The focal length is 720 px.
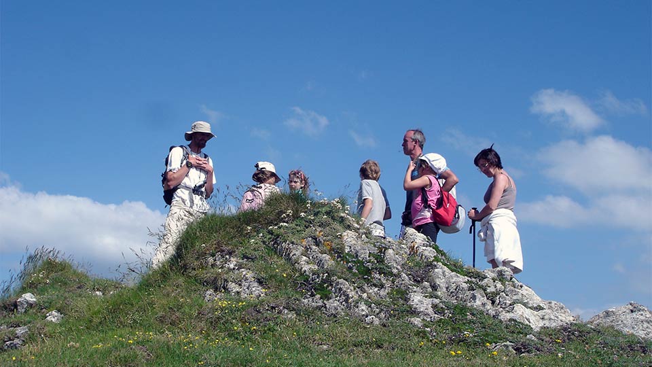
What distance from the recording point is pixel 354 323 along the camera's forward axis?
8.70 meters

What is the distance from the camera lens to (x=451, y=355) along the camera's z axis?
7867 mm

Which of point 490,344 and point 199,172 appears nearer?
point 490,344

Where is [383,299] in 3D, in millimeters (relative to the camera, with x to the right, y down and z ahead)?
(752, 1517, 9367)

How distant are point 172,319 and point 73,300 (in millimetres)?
3162

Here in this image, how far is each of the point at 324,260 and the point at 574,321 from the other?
345 centimetres

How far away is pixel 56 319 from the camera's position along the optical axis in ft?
33.7

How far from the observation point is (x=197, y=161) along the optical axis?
11148 mm

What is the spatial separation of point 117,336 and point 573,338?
5486 millimetres

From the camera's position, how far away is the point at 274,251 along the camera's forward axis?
34.3ft

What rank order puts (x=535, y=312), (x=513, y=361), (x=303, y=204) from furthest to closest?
(x=303, y=204) → (x=535, y=312) → (x=513, y=361)

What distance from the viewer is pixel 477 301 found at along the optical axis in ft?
31.2

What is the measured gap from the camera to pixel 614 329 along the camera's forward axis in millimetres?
9805

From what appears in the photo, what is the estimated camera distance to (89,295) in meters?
11.4

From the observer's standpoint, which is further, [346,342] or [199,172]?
[199,172]

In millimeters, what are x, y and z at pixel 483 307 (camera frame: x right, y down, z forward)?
(2068, 1631, 9406)

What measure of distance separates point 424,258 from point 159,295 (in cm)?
378

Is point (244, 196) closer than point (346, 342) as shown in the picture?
No

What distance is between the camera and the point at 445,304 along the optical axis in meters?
9.24

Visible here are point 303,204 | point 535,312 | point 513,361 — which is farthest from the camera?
point 303,204

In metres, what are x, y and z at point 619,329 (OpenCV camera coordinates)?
(4.12, 2.05, 10.05)

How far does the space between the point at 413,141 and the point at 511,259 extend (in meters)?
2.41

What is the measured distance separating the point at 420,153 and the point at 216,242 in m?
3.52
